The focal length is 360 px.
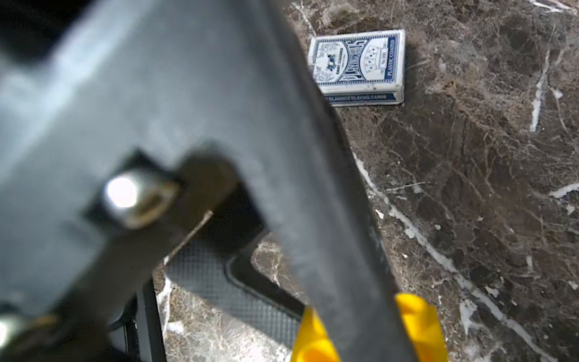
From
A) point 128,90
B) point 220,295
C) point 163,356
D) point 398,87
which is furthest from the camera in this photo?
point 398,87

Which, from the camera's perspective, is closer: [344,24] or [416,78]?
[416,78]

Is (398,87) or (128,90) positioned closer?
(128,90)

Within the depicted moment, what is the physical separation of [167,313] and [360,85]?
0.233 meters

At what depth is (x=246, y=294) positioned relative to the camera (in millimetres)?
105

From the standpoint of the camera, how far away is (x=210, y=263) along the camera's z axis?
4.28 inches

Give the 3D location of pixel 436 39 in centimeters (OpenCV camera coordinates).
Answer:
(14.2, -12.7, 33.6)

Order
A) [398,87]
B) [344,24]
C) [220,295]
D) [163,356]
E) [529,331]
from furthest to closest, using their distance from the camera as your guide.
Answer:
[344,24] > [398,87] > [163,356] > [529,331] > [220,295]

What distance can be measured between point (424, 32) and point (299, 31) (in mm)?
133

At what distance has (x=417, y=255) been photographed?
24.2cm

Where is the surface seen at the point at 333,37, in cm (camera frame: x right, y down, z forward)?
(4.5, -12.6, 35.3)

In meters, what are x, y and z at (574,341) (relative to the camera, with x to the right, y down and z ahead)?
(0.173, 0.091, 0.181)

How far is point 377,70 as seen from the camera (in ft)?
1.034

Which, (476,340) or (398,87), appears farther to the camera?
(398,87)

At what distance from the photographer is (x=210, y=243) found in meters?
0.109

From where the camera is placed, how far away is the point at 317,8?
1.353ft

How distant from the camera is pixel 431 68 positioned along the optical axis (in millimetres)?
320

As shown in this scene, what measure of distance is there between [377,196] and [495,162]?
9.5 centimetres

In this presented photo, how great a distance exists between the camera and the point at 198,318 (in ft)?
0.919

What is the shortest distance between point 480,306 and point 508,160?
0.111 meters

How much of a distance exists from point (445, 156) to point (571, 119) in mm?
102

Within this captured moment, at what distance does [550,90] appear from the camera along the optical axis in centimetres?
26.8
